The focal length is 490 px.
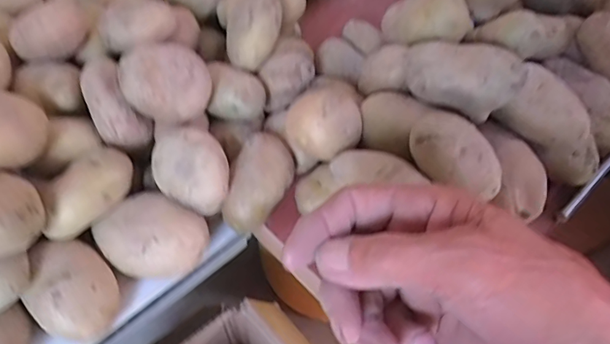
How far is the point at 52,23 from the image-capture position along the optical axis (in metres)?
0.396

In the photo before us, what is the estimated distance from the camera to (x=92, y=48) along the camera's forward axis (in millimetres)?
432

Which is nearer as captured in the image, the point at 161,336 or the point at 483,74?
the point at 483,74

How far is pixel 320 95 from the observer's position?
0.385 metres

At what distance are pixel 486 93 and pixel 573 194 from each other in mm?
149

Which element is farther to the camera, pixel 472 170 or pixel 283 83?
pixel 283 83

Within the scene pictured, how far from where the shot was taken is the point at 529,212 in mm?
395

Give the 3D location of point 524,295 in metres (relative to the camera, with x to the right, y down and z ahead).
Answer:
(0.086, 0.048, 0.191)

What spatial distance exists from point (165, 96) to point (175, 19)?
0.320 feet

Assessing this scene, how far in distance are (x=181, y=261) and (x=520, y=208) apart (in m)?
0.274

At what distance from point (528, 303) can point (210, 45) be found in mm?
390

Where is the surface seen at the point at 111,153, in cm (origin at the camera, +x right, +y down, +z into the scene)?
(-15.0, -1.5, 37.7)

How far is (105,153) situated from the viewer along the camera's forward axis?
373 millimetres

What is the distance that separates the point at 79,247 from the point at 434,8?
13.80 inches

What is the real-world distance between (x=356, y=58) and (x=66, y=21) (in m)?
0.267

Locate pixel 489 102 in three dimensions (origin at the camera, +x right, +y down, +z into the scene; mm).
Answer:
(142, -54, 375)

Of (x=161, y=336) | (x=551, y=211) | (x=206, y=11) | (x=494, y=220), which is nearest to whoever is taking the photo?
(x=494, y=220)

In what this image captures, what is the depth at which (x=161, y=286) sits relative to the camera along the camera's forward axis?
39.0 centimetres

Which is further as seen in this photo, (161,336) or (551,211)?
(161,336)

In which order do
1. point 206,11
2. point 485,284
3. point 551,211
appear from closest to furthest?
point 485,284 < point 551,211 < point 206,11

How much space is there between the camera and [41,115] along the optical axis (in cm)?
37.2

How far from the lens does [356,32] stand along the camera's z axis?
0.522 metres

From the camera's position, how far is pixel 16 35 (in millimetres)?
399
